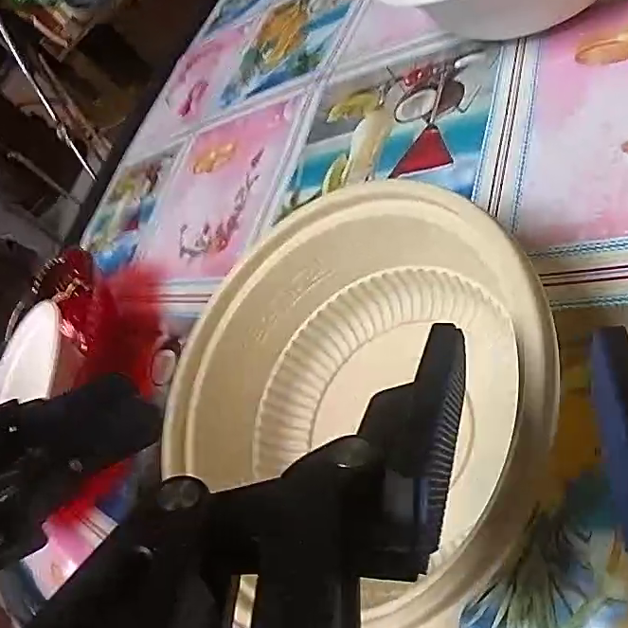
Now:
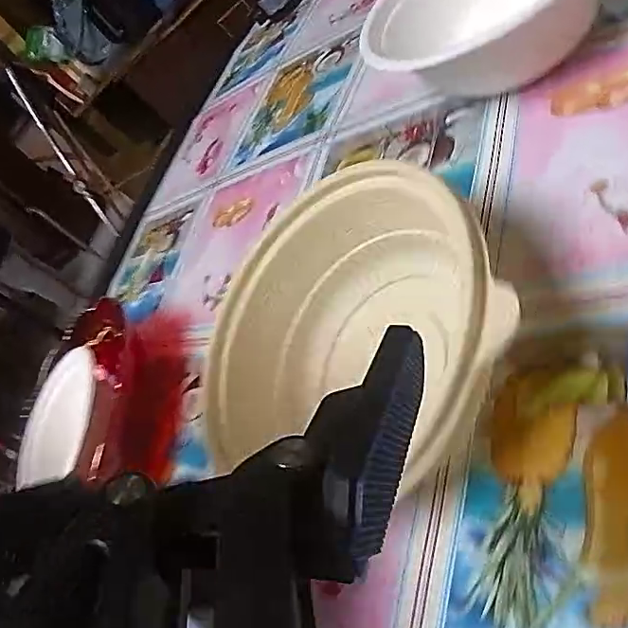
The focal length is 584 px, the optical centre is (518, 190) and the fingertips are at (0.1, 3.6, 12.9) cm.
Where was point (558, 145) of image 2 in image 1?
[584, 97]
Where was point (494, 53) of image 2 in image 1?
out of view
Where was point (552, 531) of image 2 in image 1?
[576, 538]
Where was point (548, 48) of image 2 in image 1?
out of view
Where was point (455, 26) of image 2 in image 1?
out of view
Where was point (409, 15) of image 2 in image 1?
out of view
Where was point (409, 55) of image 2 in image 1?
out of view
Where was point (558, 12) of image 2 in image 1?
out of view
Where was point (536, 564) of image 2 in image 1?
[556, 573]
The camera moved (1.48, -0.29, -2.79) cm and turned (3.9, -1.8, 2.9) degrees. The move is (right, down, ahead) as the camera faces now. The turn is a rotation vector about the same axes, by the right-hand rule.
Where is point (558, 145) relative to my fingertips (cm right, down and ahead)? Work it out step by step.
In image 1: (584, 97)
Lens distortion: small
With the camera's turn undone = (584, 97) rotated by (-3.9, 1.8, -2.9) degrees = (598, 133)
Disparity in x = 598 − 558 = 40 px
Pixels from centre = 598 − 518 = 80 px
Depth = (focal length × move right − pixels from centre × move ahead) / disparity = (584 × 1.48 − 80 × (-2.79)) / 40 = (864.32 − (-223.2)) / 40 = 1087.52 / 40 = 27.2 cm
Right of the camera = (x − centre x) × depth / focal length = (558 − 518) × 27.2 / 584 = 1.9 cm
Down from the camera = (y − centre y) × depth / focal length = (145 − 190) × 27.2 / 584 = -2.1 cm
Offset = (right, down, depth) − fingertips = (1.9, -2.1, 27.2) − (0.1, 3.6, 12.9) = (1.8, -5.7, 14.3) cm
Would closing now pinch that exact spot? no
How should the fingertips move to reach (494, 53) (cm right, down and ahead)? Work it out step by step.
In image 1: out of view, so can't triangulate
Estimated depth ≈ 26.2 cm
Right of the camera ≈ -1.1 cm
Down from the camera ≈ -6.3 cm
Offset = (right, down, depth) − fingertips = (-1.1, -6.3, 26.2) − (0.1, 3.6, 12.9) = (-1.2, -9.9, 13.3) cm
Would closing now pinch that exact spot? no
